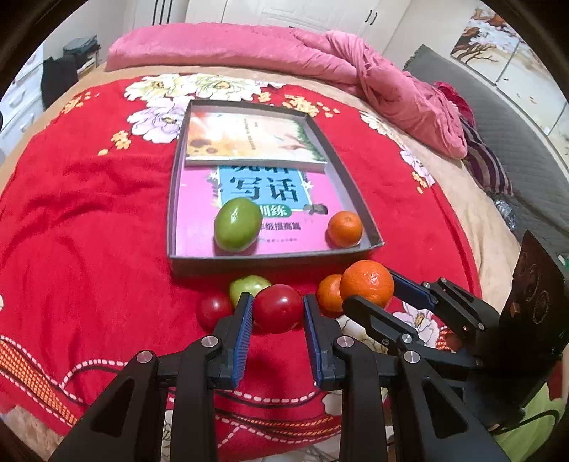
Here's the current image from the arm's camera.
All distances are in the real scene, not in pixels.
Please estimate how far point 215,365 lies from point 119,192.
around 245 mm
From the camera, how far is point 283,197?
around 267 mm
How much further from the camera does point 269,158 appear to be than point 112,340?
around 148 mm
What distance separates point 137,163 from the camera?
around 222 mm
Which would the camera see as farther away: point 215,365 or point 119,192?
point 119,192
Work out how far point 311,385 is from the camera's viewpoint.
around 172 mm
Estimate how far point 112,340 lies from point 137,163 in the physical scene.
around 208 mm
